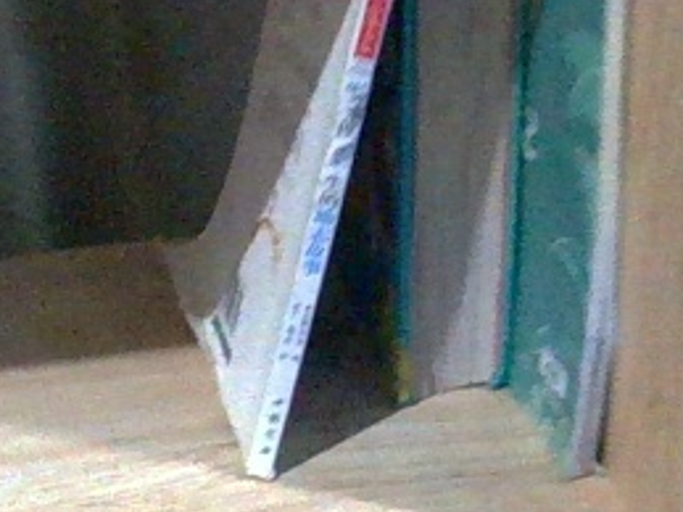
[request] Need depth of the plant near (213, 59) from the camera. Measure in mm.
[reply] not found
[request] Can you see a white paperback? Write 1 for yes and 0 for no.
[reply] 1
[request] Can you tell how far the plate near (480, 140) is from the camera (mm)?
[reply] plate not visible
